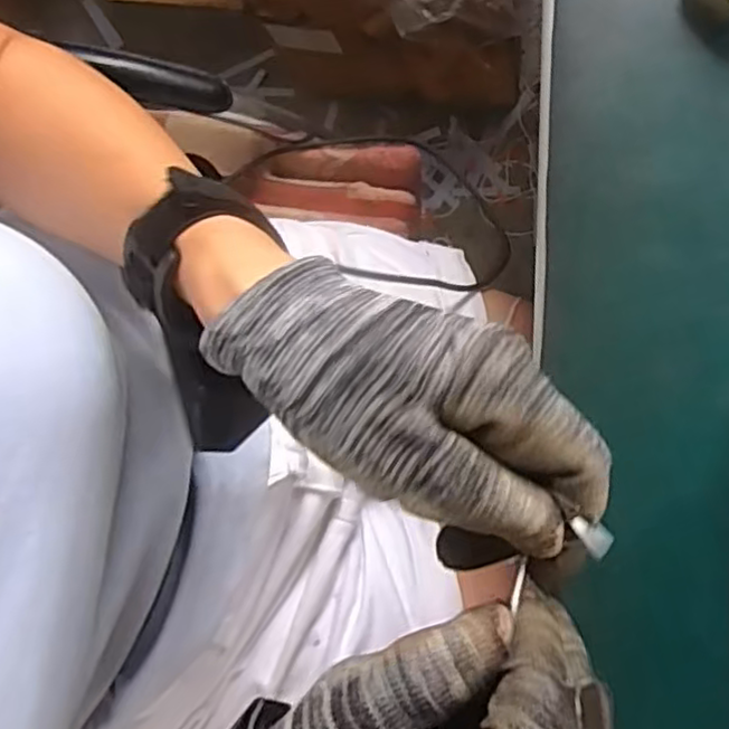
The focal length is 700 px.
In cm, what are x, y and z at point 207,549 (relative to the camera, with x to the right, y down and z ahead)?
(-6.9, 8.4, 40.3)

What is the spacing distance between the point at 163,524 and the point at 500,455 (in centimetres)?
19.8

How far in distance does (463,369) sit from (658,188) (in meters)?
0.18

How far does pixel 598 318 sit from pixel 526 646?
0.519ft

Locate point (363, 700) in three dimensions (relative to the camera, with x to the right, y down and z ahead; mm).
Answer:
(5, 90, 228)

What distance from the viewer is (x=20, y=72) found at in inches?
12.48

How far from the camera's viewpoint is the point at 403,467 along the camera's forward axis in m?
0.21

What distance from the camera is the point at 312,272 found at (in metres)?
0.24

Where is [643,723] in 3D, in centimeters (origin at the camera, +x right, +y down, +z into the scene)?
(12.3, 14.9, 31.7)

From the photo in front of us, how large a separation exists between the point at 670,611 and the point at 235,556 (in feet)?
0.73

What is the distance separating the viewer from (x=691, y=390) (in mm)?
311

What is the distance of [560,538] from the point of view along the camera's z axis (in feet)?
0.71

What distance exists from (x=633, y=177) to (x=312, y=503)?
11.50 inches

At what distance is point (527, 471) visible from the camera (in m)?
0.22

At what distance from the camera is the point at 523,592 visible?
0.23 metres

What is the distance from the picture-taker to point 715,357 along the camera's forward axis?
30.8 centimetres

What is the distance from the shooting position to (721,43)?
0.996 feet
